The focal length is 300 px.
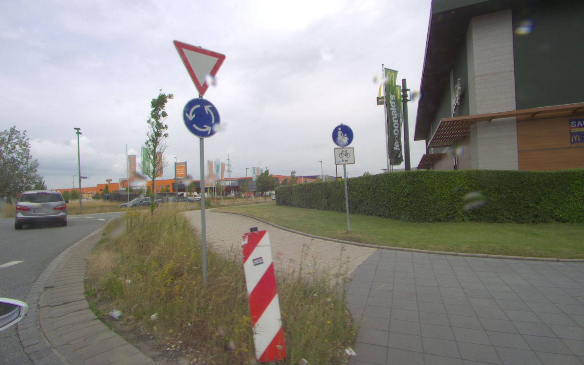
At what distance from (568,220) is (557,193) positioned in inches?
30.7

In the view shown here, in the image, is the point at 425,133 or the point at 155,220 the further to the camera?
the point at 425,133

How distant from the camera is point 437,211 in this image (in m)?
9.75

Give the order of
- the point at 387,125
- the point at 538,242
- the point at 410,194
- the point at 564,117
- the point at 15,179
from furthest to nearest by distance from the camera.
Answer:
the point at 15,179, the point at 387,125, the point at 564,117, the point at 410,194, the point at 538,242

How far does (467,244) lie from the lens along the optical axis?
251 inches

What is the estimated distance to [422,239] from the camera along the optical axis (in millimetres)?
7103

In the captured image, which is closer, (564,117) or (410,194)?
(410,194)

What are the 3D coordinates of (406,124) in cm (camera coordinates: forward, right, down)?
(5389, 2056, -1110)

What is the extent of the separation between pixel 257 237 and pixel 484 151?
11.8m

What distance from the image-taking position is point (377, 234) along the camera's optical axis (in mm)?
8082

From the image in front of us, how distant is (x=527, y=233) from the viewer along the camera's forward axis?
291 inches

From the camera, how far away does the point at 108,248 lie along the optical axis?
7297 mm

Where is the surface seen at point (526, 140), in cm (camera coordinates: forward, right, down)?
(1344, 1051, -207)

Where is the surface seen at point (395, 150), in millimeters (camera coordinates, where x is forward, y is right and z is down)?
(23044, 7979, -2770)

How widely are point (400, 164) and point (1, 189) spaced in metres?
49.8

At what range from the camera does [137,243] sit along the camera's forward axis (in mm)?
7583

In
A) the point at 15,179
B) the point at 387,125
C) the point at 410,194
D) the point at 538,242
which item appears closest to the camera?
the point at 538,242

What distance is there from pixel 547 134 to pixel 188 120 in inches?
612

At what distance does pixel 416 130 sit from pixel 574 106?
30.2 m

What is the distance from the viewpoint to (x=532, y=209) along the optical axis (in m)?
8.63

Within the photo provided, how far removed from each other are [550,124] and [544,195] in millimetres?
6920

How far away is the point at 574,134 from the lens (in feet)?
42.0

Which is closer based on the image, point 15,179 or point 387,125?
point 387,125
